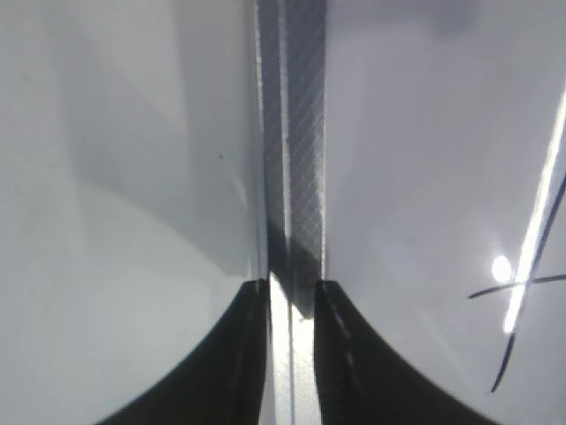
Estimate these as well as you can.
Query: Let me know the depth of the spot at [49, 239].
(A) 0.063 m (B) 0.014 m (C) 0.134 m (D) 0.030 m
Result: C
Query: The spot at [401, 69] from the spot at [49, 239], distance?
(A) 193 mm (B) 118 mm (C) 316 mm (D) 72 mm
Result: B
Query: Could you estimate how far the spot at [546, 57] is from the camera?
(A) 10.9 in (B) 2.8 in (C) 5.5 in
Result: C
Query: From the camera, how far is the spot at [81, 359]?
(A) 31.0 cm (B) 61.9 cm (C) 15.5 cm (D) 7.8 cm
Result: C
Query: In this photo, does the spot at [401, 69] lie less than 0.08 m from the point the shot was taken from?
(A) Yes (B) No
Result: B
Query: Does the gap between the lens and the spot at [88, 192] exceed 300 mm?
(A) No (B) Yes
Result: A
